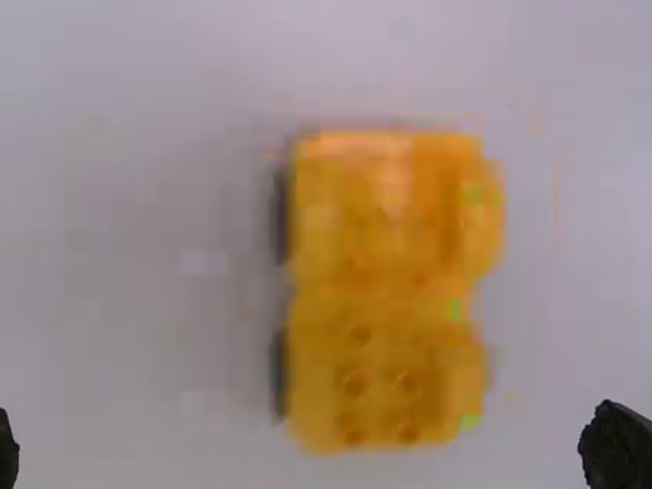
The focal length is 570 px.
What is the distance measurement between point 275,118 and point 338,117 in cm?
1.8

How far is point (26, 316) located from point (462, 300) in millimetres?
129

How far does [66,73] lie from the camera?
5.94 inches

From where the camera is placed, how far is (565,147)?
7.08 inches

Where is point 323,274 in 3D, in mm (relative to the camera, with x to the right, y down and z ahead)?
(-1, 8, 154)

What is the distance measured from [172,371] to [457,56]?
129mm

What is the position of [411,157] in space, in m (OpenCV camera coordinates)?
(0.022, -0.022, 0.148)

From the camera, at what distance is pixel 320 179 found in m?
0.147

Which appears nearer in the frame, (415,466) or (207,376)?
(207,376)

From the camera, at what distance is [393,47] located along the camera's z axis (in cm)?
16.4

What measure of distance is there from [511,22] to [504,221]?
5.9 centimetres

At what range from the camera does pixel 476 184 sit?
0.148 m

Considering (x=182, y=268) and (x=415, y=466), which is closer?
(x=182, y=268)

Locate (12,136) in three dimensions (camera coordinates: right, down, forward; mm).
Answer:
(-88, -30, 153)

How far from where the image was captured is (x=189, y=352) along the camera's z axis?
177mm

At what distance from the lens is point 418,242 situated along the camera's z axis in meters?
0.153

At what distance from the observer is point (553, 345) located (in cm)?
19.7

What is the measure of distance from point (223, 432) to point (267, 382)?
0.075 ft

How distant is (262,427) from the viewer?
0.188m

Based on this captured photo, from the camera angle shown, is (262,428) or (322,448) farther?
(262,428)

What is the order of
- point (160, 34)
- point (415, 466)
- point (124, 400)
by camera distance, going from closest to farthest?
point (160, 34), point (124, 400), point (415, 466)

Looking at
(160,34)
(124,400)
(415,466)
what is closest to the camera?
(160,34)

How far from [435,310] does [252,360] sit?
6.0 cm
